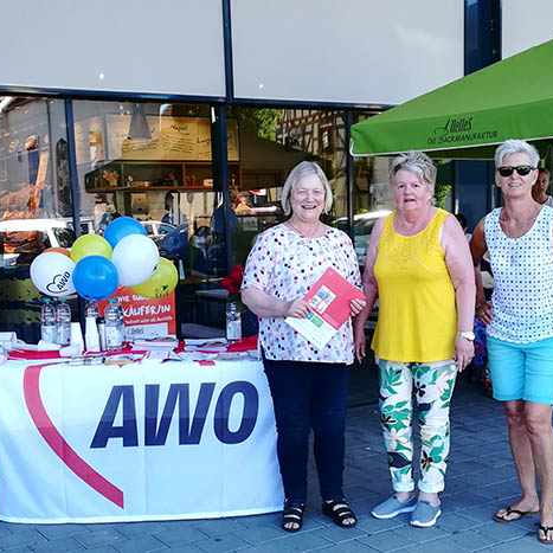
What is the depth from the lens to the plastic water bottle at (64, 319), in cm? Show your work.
Edge pixels: (63, 299), (63, 346)
Physical span parallel to the image plane ≈ 27.4 cm
Apparent span = 346 - 299 = 47 px
Focal length ≈ 770 px
Distance = focal length · physical span / apparent span = 770 · 27.4 / 47 = 448.9 cm
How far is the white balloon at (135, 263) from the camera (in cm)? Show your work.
Edge pixels: (135, 234), (135, 286)
Physical span parallel to the image plane ≈ 30.1 cm
Apparent span = 286 - 234 = 52 px
Distance = focal length · physical span / apparent span = 770 · 30.1 / 52 = 445.7 cm
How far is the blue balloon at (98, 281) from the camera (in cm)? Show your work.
Edge pixels: (71, 278), (119, 278)
Physical span parallel to the image plane ≈ 25.6 cm
Apparent span = 119 - 71 = 48 px
Distance = focal length · physical span / apparent span = 770 · 25.6 / 48 = 410.7 cm
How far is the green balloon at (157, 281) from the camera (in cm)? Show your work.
Edge pixels: (173, 262), (141, 296)
Physical span parallel to the image plane ≈ 30.5 cm
Apparent span = √((173 - 141)² + (296 - 262)²) = 47 px
Distance = focal length · physical span / apparent span = 770 · 30.5 / 47 = 499.7 cm
